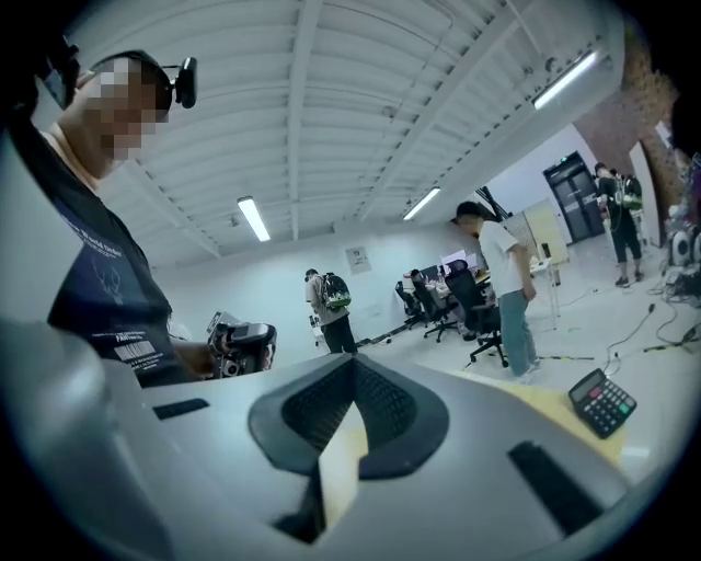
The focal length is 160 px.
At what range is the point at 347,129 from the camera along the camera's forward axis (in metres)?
1.563

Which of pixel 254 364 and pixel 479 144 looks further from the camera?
pixel 479 144

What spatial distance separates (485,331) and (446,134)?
2.713 metres

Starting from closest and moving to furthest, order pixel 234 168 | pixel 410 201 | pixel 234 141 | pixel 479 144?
pixel 234 141 → pixel 234 168 → pixel 479 144 → pixel 410 201

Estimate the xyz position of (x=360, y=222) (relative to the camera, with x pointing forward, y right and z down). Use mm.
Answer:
(4048, 203, -1345)

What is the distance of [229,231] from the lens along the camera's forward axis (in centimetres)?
266.3

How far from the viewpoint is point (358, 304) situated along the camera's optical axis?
355.6 centimetres

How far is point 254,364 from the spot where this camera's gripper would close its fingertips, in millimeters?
252

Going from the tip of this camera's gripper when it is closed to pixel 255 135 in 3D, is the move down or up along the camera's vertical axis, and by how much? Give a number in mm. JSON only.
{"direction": "up", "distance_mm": 1508}

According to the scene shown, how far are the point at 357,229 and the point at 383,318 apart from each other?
2201 millimetres

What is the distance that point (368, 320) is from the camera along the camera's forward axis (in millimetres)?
3524

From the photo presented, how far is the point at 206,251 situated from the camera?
2769mm

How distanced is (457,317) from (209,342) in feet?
10.423

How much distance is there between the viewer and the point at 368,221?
13.507 feet

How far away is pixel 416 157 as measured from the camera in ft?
7.554

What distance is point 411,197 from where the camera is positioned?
3.608 metres

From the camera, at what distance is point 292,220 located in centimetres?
283.7

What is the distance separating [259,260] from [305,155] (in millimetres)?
2374

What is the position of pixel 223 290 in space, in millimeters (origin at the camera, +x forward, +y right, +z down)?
(2942, -2681, 301)

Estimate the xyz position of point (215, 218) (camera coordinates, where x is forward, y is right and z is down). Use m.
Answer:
(2.159, -2.234, -0.941)

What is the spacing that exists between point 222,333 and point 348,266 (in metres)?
3.433

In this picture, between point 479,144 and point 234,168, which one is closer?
point 234,168

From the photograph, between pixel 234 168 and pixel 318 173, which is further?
pixel 318 173

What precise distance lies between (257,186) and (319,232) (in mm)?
1908

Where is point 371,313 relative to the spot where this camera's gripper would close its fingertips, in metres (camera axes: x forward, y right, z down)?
(3.467, 0.425, 0.770)

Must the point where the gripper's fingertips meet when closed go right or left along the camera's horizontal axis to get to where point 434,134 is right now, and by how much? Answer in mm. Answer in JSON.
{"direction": "right", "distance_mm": 1188}

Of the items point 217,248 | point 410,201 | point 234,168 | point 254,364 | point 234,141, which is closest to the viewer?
point 254,364
